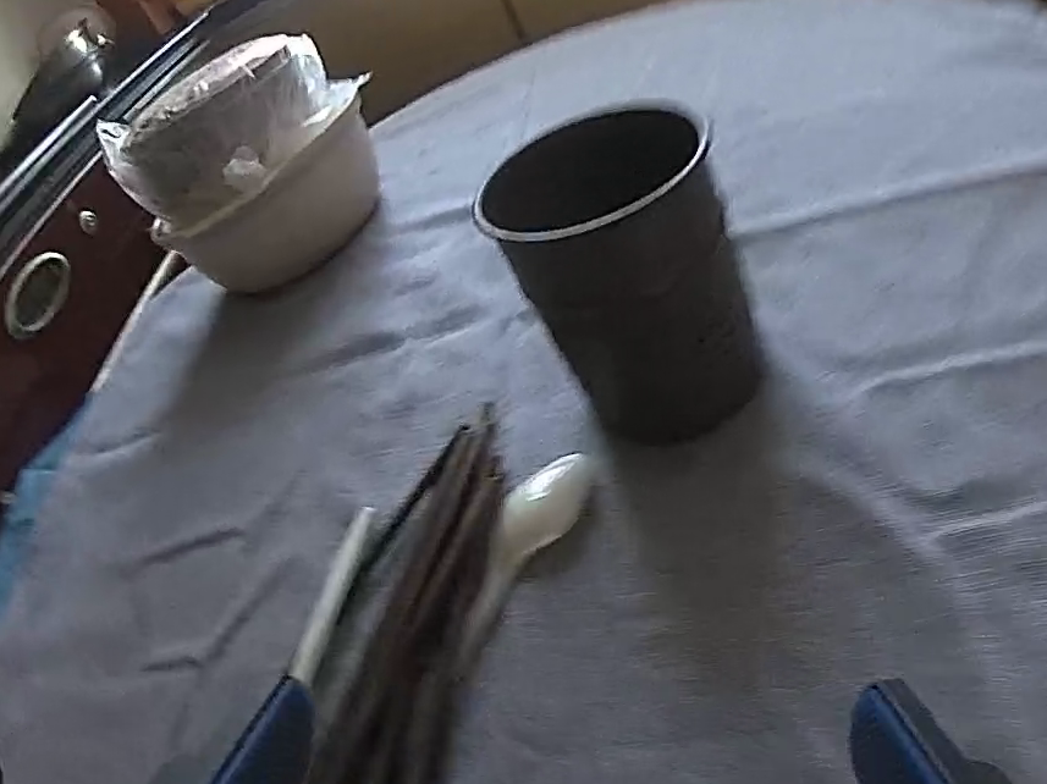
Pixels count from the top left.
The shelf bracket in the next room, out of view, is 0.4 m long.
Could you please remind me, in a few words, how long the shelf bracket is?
It is 0.4 m long.
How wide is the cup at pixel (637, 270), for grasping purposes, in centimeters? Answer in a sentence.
Width-wise, the cup at pixel (637, 270) comes in at 7.1 cm.
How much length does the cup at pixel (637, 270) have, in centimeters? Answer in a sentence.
The maximum extent of the cup at pixel (637, 270) is roughly 12.5 cm.
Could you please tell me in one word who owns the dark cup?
Unknown
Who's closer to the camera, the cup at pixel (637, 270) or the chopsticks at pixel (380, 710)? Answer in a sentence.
The cup at pixel (637, 270) and the chopsticks at pixel (380, 710) differ in depth, and the closer of them is the cup.
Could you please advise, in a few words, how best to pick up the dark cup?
Grip its sides gently, keeping it upright.
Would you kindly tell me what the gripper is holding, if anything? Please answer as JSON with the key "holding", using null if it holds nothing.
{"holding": null}
